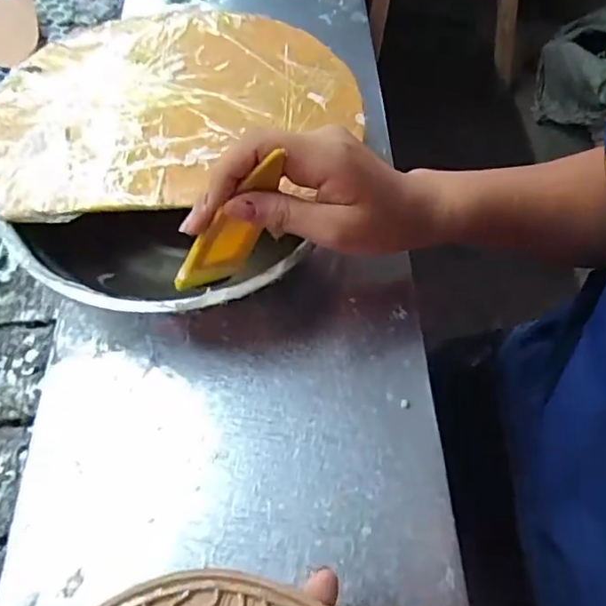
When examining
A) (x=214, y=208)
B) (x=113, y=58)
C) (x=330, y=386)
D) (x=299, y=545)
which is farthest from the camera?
(x=113, y=58)

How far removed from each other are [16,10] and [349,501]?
559 millimetres

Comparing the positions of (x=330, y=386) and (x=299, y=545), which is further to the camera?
(x=330, y=386)

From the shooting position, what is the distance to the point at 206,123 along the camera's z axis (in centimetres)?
39.4

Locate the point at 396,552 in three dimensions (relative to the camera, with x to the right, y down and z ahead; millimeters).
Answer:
(54, 133, 338)

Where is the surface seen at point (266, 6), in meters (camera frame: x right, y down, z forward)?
(-0.039, -0.306, 0.572)

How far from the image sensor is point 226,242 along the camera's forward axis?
1.138ft

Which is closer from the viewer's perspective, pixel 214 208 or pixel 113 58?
pixel 214 208

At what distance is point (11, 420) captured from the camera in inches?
16.52

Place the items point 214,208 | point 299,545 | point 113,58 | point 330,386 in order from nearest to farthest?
1. point 214,208
2. point 299,545
3. point 330,386
4. point 113,58

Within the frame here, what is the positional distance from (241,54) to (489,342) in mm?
341

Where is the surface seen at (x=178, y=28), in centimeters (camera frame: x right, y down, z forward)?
(-9.5, -21.0, 43.7)

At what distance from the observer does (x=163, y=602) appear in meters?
0.298

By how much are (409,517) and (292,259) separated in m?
0.160

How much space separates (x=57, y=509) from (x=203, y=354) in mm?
108

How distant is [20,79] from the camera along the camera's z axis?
41.4 cm

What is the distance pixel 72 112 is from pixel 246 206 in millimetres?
176

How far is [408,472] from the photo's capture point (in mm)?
358

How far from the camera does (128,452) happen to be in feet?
1.235

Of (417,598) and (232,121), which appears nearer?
(417,598)

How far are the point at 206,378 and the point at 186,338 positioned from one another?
3.1cm

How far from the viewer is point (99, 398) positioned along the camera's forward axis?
0.392 m

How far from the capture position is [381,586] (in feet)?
1.091
